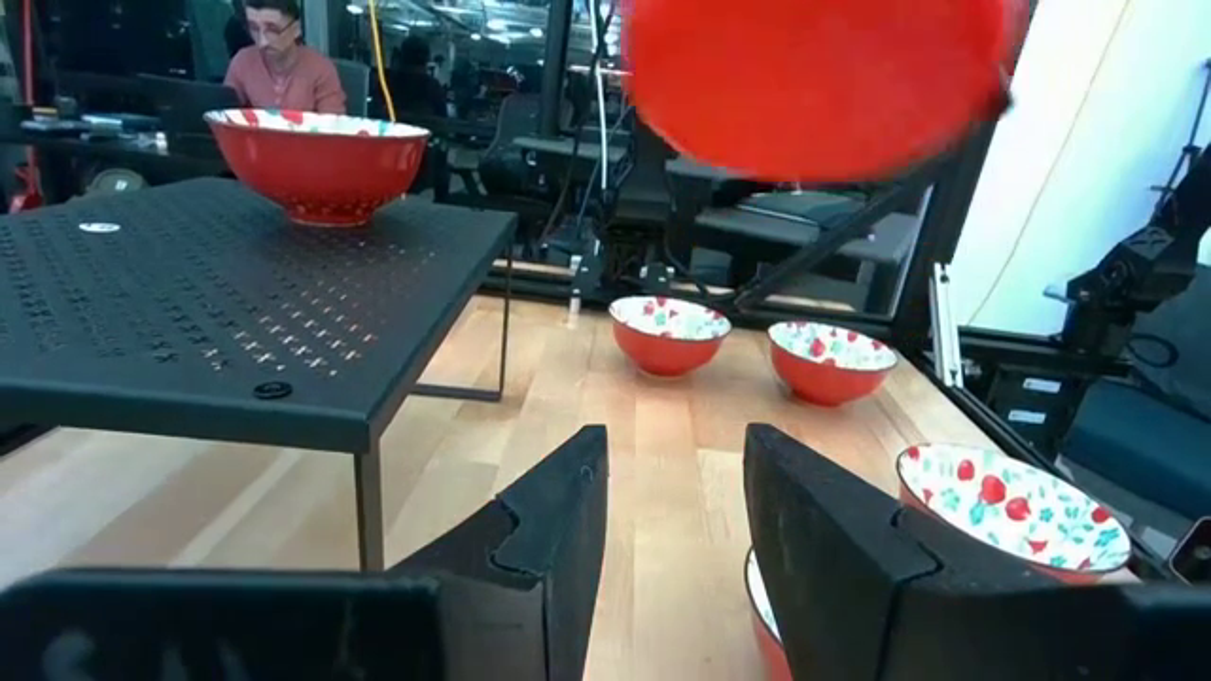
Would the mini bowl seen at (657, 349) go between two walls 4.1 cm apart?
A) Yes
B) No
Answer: B
